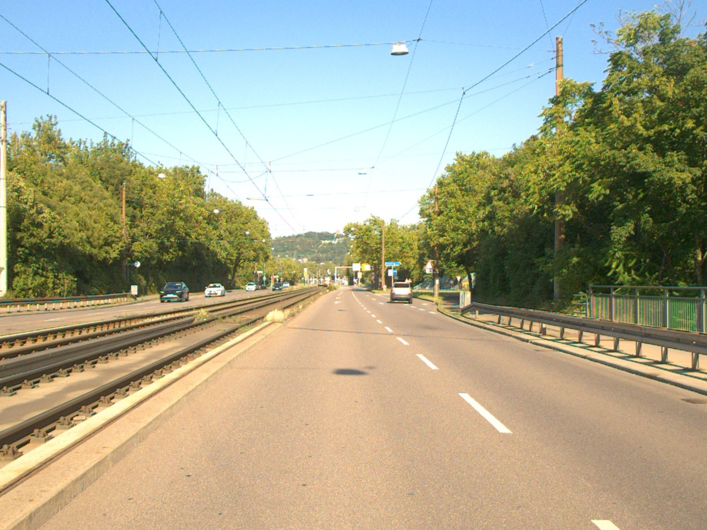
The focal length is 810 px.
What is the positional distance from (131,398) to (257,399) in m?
1.56

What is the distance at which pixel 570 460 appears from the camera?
6.94 metres

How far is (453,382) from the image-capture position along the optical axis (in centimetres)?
1222

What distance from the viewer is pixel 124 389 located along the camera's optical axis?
422 inches

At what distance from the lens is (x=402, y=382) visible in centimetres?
1209

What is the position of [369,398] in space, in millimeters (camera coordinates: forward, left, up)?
(10411, -199, -1640)

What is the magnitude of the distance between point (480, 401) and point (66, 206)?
6465 cm

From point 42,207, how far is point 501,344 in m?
48.2

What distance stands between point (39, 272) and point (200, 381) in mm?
49898

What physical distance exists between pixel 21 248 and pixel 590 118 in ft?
124

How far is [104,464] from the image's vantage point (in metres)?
6.07

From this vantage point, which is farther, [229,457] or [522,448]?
[522,448]

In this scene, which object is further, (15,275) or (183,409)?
(15,275)

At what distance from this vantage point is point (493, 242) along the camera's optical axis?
5378cm

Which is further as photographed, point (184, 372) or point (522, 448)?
point (184, 372)

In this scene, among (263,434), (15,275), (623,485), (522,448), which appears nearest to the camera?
(623,485)

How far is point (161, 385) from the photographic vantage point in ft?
34.0

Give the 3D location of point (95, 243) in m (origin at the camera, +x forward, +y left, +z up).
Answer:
(70.83, 22.47, 1.77)

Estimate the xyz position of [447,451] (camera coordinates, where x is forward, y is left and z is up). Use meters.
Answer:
(7.26, -0.85, -1.60)

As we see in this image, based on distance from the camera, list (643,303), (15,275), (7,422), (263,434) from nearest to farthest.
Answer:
(263,434) → (7,422) → (643,303) → (15,275)

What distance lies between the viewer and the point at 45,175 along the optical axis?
75.1m

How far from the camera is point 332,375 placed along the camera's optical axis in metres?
12.9

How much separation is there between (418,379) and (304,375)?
5.93ft
